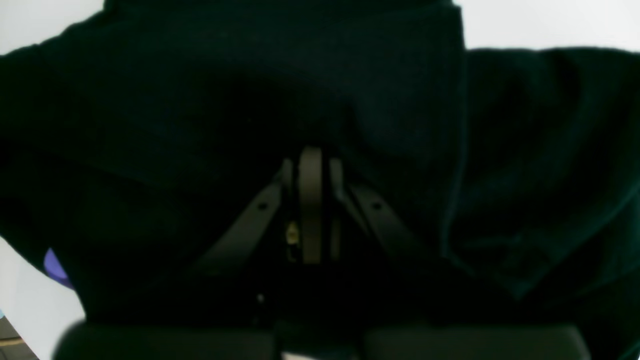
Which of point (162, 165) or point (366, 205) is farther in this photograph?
point (162, 165)

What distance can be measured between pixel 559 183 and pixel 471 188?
0.037 meters

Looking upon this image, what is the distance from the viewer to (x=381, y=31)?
4.34 inches

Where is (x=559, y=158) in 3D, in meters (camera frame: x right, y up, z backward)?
(0.100, 0.009, -0.113)

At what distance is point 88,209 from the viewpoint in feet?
0.414

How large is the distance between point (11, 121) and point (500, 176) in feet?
0.720

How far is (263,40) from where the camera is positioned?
11.3 cm

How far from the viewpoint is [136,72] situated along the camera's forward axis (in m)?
0.117

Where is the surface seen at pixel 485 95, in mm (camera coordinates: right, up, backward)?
(69, 36, -115)

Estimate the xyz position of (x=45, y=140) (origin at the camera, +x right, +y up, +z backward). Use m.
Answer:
(-0.128, 0.019, -0.125)

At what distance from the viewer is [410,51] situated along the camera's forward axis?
110mm

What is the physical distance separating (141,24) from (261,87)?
6.7cm

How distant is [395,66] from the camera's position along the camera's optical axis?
4.36 inches

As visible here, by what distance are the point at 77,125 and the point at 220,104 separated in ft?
0.224

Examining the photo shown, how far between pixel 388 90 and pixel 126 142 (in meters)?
0.116

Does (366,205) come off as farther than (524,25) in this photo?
No

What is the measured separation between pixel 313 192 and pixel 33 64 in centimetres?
14.2

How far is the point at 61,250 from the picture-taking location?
0.127m

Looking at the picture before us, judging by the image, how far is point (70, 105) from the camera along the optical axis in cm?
12.2

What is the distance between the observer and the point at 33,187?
0.128 metres
